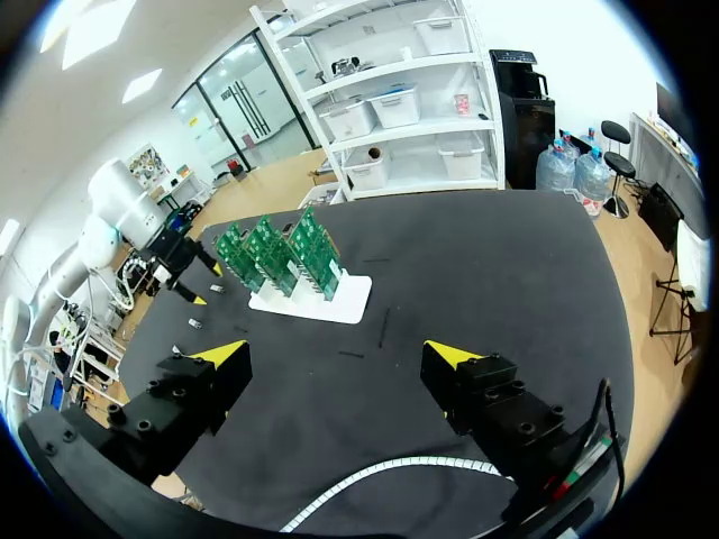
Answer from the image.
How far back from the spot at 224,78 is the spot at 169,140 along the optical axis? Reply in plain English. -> That's about 0.4 meters.
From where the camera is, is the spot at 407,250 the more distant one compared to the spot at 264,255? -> Yes
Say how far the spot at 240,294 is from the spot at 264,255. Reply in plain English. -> Somewhere around 0.2 meters.
